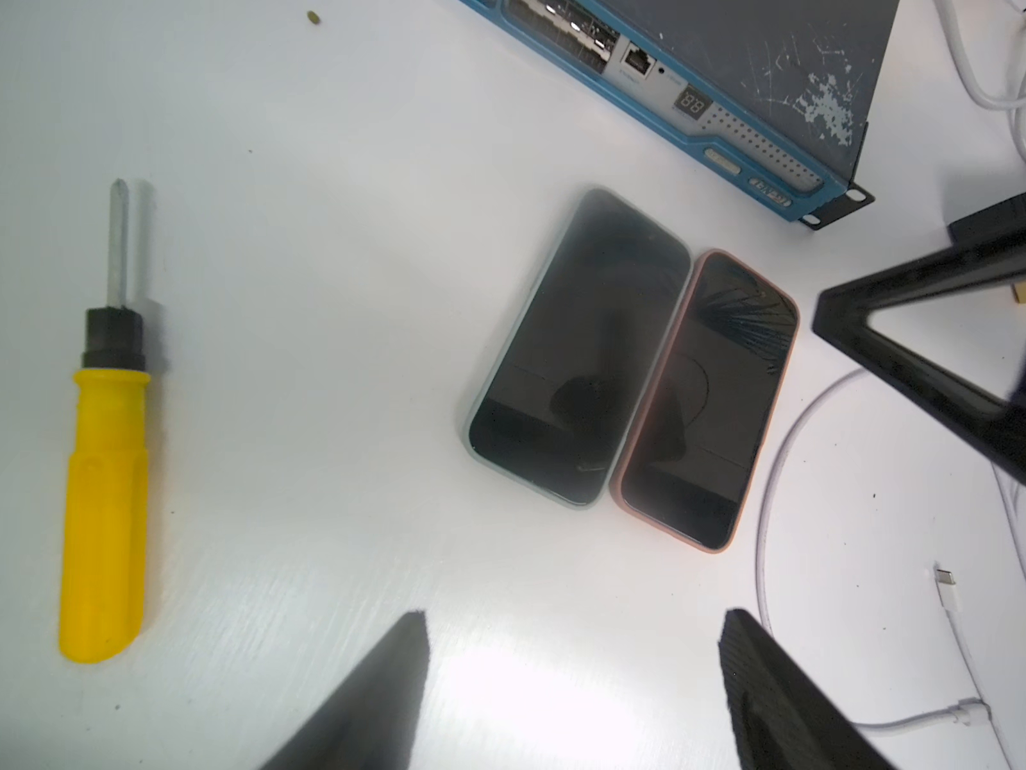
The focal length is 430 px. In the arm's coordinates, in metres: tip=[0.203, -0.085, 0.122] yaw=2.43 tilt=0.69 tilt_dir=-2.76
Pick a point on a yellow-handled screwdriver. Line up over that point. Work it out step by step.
Yellow-handled screwdriver: pixel (106, 493)
Going straight down, the gripper lands at: (486, 532)
Offset right in the picture ≈ -0.133 m
Offset up in the picture ≈ 0.023 m
Picture right, in the arm's axes = (cos(yaw), sin(yaw)) = (cos(2.43), sin(2.43)) = (-0.757, 0.653)
Picture up, in the arm's axes = (-sin(yaw), cos(yaw)) = (-0.653, -0.757)
Move = offset right · picture right + offset up · picture up = -0.133 · (-0.757, 0.653) + 0.023 · (-0.653, -0.757) = (0.086, -0.104) m
Target = tip + move = (0.203, -0.085) + (0.086, -0.104) = (0.289, -0.189) m
Distance to move = √(0.086² + (-0.104)²) = 0.135 m
Lined up before moving (within 0.02 m)? 0.135 ≥ 0.02, so no
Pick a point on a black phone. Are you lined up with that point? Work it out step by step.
Black phone: pixel (550, 421)
Going straight down, the gripper lands at: (486, 532)
Offset right in the picture ≈ 0.027 m
Offset up in the picture ≈ 0.048 m
Picture right, in the arm's axes = (cos(yaw), sin(yaw)) = (cos(2.43), sin(2.43)) = (-0.757, 0.653)
Picture up, in the arm's axes = (-sin(yaw), cos(yaw)) = (-0.653, -0.757)
Move = offset right · picture right + offset up · picture up = 0.027 · (-0.757, 0.653) + 0.048 · (-0.653, -0.757) = (-0.052, -0.019) m
Target = tip + move = (0.203, -0.085) + (-0.052, -0.019) = (0.151, -0.104) m
Distance to move = √((-0.052)² + (-0.019)²) = 0.055 m
Lined up (within 0.02 m)? 0.055 ≥ 0.02, so no
